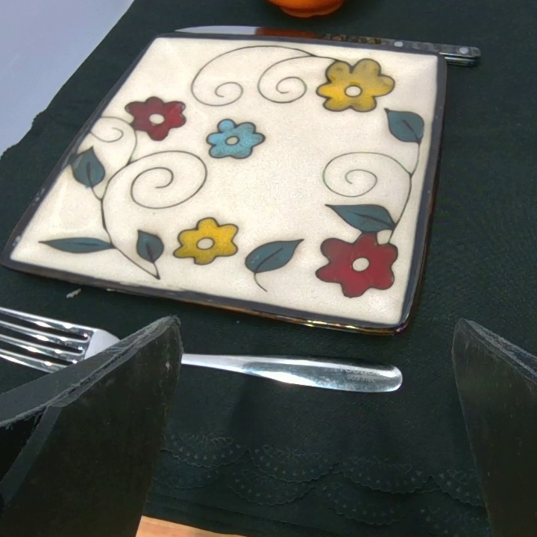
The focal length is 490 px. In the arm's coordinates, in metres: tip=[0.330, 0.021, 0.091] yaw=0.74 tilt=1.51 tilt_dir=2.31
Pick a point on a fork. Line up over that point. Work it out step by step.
Fork: pixel (74, 340)
Going straight down, the gripper lands at: (328, 417)
Offset right in the picture ≈ -0.123 m
Offset up in the picture ≈ 0.039 m
Picture right, in the arm's axes = (cos(yaw), sin(yaw)) = (cos(0.74), sin(0.74)) = (0.738, 0.674)
Picture up, in the arm's axes = (-sin(yaw), cos(yaw)) = (-0.674, 0.738)
Move = offset right × picture right + offset up × picture up = -0.123 × (0.738, 0.674) + 0.039 × (-0.674, 0.738) = (-0.117, -0.054) m
Goal = tip + move = (0.330, 0.021) + (-0.117, -0.054) = (0.213, -0.033) m
Length of the move = √((-0.117)² + (-0.054)²) = 0.129 m
Lined up before the move (within 0.02 m)? 0.129 ≥ 0.02, so no
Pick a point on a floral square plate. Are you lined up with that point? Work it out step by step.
Floral square plate: pixel (236, 196)
Going straight down, the gripper lands at: (328, 417)
Offset right in the picture ≈ -0.050 m
Offset up in the picture ≈ 0.123 m
Picture right, in the arm's axes = (cos(yaw), sin(yaw)) = (cos(0.74), sin(0.74)) = (0.738, 0.674)
Picture up, in the arm's axes = (-sin(yaw), cos(yaw)) = (-0.674, 0.738)
Move = offset right × picture right + offset up × picture up = -0.050 × (0.738, 0.674) + 0.123 × (-0.674, 0.738) = (-0.120, 0.057) m
Goal = tip + move = (0.330, 0.021) + (-0.120, 0.057) = (0.210, 0.078) m
Length of the move = √((-0.120)² + 0.057²) = 0.133 m
Lined up (within 0.02 m)? 0.133 ≥ 0.02, so no
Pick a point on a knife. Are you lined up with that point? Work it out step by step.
Knife: pixel (462, 54)
Going straight down, the gripper lands at: (328, 417)
Offset right in the picture ≈ 0.097 m
Offset up in the picture ≈ 0.250 m
Picture right, in the arm's axes = (cos(yaw), sin(yaw)) = (cos(0.74), sin(0.74)) = (0.738, 0.674)
Picture up, in the arm's axes = (-sin(yaw), cos(yaw)) = (-0.674, 0.738)
Move = offset right × picture right + offset up × picture up = 0.097 × (0.738, 0.674) + 0.250 × (-0.674, 0.738) = (-0.097, 0.250) m
Goal = tip + move = (0.330, 0.021) + (-0.097, 0.250) = (0.233, 0.271) m
Length of the move = √((-0.097)² + 0.250²) = 0.268 m
Lined up (within 0.02 m)? 0.268 ≥ 0.02, so no
